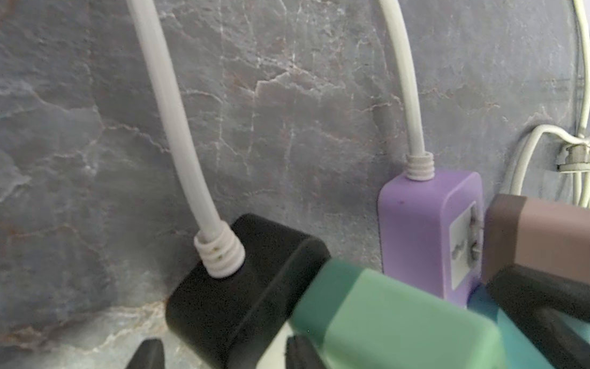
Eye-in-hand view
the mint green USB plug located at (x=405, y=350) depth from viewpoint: 95 mm
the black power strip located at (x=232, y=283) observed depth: 113 mm
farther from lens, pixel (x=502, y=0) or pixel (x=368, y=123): Pixel (x=502, y=0)
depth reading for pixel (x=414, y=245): 198 mm
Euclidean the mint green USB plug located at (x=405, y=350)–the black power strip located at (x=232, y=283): 48 mm
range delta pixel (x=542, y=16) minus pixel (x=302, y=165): 225 mm
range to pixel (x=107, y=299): 100 mm
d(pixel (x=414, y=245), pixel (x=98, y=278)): 151 mm
